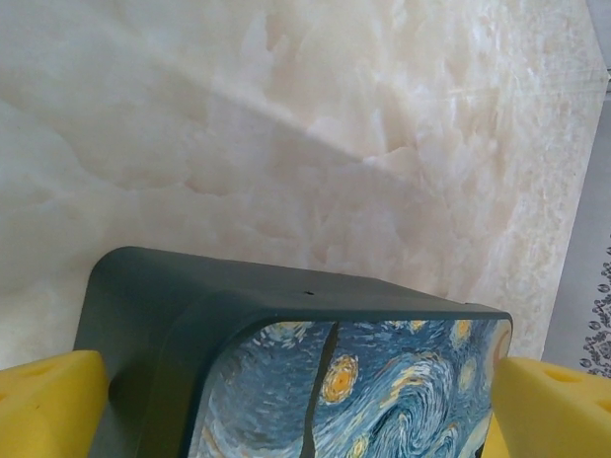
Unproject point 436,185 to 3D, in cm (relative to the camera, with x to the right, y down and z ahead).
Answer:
(9.0, -3.0, 26.7)

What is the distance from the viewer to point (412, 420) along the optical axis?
127mm

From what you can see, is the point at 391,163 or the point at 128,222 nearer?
the point at 128,222

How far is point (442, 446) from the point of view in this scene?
5.91 inches

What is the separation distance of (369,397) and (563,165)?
0.496 meters

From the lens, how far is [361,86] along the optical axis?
0.645ft

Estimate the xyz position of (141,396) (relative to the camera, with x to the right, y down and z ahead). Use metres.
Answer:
(-0.034, 0.035, 0.079)

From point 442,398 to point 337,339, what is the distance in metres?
0.075

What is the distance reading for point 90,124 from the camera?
0.374 feet

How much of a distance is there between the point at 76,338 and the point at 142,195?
49 mm

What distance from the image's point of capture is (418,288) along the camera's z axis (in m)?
0.274

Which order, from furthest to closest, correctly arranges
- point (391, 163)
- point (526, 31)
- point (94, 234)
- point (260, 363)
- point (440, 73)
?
point (526, 31), point (440, 73), point (391, 163), point (94, 234), point (260, 363)

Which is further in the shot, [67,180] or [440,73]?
[440,73]

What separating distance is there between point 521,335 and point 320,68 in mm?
451

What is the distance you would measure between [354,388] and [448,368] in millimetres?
57

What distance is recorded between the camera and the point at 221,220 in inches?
5.97

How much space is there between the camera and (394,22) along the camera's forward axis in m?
0.206

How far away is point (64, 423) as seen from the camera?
0.078 m

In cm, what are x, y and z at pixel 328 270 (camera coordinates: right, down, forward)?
(1.2, 2.2, 20.3)

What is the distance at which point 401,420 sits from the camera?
121 millimetres

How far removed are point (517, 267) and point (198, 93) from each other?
15.86 inches

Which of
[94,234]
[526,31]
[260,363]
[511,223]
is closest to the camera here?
[260,363]

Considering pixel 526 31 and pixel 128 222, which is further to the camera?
pixel 526 31
